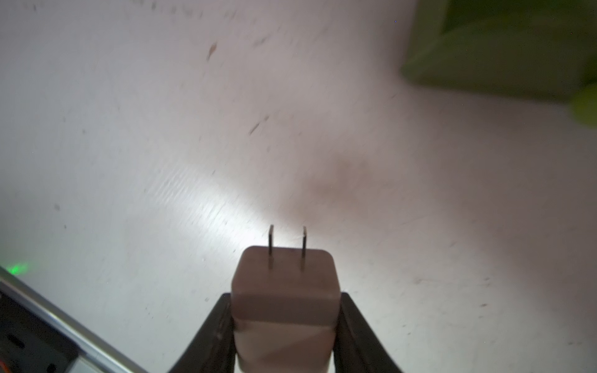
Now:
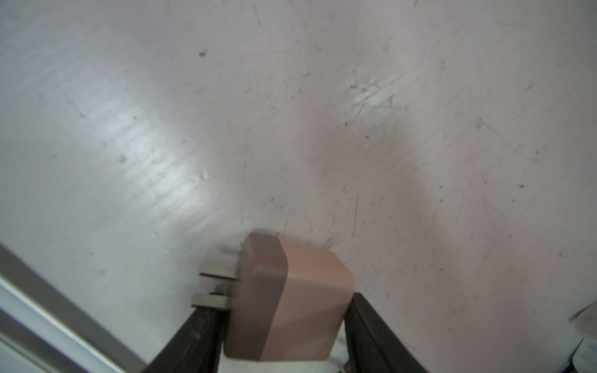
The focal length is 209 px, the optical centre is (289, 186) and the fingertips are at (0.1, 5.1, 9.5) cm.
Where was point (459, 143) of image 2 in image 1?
[406, 296]
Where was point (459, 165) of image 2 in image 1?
[413, 309]
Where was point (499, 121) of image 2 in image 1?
[436, 273]
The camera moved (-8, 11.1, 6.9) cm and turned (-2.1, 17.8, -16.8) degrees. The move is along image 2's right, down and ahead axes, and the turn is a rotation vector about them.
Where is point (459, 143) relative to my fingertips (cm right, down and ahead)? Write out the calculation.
In image 1: (406, 296)
Lens distortion: small
Without the rotation = (406, 296) rotated by (2.1, -17.8, 16.8) degrees = (300, 294)
Shift in x = 300 - 459 = -159 px
Pixels from centre = 300 - 289 = 11 px
Depth = (focal length * move right - pixels from centre * move ahead) / shift = (209 * (-8) - 11 * 6.9) / (-159) = (-1672 - 75.9) / (-159) = -1747.9 / (-159) = 11.0 cm
Right of the camera ≈ 9.0 cm
Down from the camera ≈ -2.1 cm
From the fingertips = (right, down, depth) - fingertips = (9.0, -2.1, 11.0) - (0.1, 5.1, 9.5) = (8.9, -7.2, 1.5) cm
Between the fingers? no
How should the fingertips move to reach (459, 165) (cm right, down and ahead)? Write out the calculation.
In image 1: (413, 309)
Lens distortion: small
Without the rotation = (413, 309) rotated by (2.1, -17.8, 16.8) degrees = (303, 306)
Shift in x = 303 - 459 = -156 px
Pixels from centre = 303 - 289 = 14 px
Depth = (focal length * move right - pixels from centre * move ahead) / shift = (209 * (-8) - 14 * 6.9) / (-156) = (-1672 - 96.6) / (-156) = -1768.6 / (-156) = 11.3 cm
Right of the camera = (x - centre x) * depth / focal length = (459 - 289) * 11.3 / 209 = 9.2 cm
Down from the camera = (y - centre y) * depth / focal length = (165 - 186) * 11.3 / 209 = -1.1 cm
From the fingertips = (right, down, depth) - fingertips = (9.2, -1.1, 11.3) - (0.1, 5.1, 9.5) = (9.1, -6.2, 1.8) cm
Between the fingers? no
